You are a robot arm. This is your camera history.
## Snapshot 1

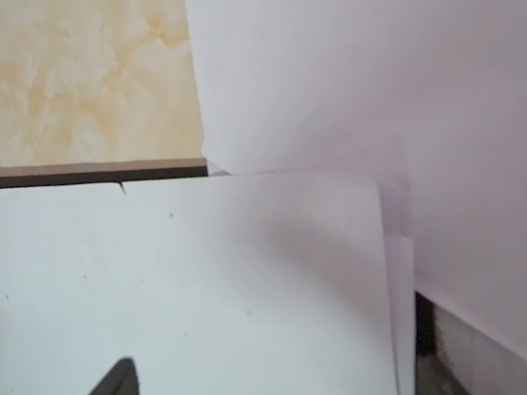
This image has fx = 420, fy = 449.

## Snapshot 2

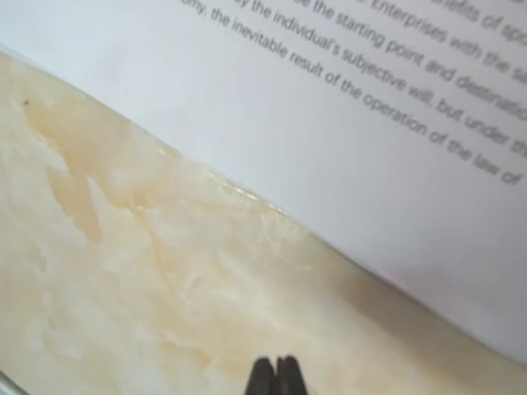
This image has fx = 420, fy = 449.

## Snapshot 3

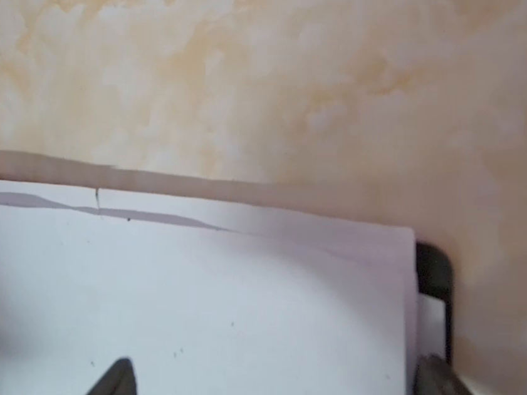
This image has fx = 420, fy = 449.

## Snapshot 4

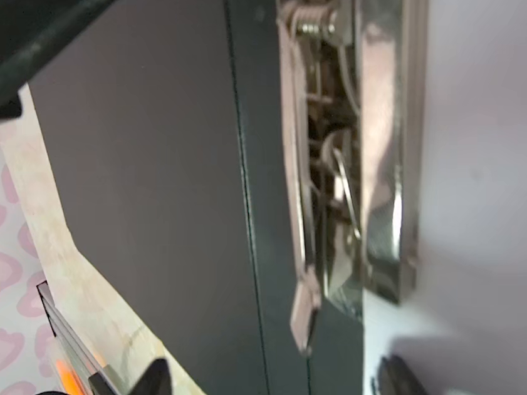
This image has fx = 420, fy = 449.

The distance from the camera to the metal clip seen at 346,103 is 3.3 inches.
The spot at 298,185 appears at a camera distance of 3.8 inches.
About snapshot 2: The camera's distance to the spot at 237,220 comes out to 5.0 inches.
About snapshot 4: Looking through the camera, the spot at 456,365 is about 3.5 inches away.
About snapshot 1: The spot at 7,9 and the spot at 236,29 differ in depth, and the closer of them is the spot at 236,29.
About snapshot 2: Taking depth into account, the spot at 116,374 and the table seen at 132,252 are 1.9 inches apart.
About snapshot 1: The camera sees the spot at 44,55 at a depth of 7.2 inches.
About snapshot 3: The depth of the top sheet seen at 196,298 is 5.7 inches.
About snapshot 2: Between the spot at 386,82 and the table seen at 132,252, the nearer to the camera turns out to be the spot at 386,82.
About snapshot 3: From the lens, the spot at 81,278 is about 6.9 inches away.
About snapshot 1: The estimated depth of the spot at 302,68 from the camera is 4.4 inches.
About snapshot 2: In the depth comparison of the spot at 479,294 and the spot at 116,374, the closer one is the spot at 479,294.
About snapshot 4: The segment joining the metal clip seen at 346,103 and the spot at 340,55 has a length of 0.4 inches.
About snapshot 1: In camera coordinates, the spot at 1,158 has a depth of 8.3 inches.
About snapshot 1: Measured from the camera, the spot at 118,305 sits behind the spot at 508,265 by 2.7 inches.
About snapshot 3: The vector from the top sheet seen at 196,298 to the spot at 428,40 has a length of 4.0 inches.
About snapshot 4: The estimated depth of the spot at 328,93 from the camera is 3.4 inches.
